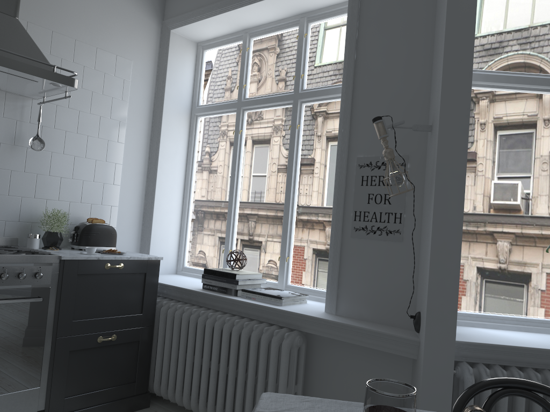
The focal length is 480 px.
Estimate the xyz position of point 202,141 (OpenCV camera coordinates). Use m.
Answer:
(-0.62, -0.56, 4.10)

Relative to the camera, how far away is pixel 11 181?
10.3 feet

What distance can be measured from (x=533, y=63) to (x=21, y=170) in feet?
10.7

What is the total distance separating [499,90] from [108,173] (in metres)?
2.77

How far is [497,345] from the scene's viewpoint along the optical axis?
225 centimetres

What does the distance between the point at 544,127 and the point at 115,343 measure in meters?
2.93

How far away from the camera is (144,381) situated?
3.25 meters

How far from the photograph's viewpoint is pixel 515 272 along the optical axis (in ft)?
8.90

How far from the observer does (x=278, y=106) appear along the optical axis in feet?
11.7

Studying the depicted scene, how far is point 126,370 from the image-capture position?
3144mm

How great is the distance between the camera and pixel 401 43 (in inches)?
102

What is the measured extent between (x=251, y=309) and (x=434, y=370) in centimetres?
120

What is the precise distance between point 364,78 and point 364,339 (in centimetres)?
144

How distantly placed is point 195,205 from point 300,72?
56.8 inches

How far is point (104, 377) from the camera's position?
3022 millimetres

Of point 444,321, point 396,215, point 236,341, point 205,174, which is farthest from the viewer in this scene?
point 205,174

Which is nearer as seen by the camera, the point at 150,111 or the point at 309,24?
the point at 309,24

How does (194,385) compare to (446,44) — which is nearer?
(446,44)

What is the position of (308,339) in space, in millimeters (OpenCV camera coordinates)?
(198, 787, 2807)

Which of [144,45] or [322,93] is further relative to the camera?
[144,45]

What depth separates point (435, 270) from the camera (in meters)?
2.11

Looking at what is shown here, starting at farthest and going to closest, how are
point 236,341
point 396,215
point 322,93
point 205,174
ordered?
point 205,174 > point 322,93 > point 236,341 > point 396,215

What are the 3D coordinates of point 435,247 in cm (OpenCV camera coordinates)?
(71, 18, 211)
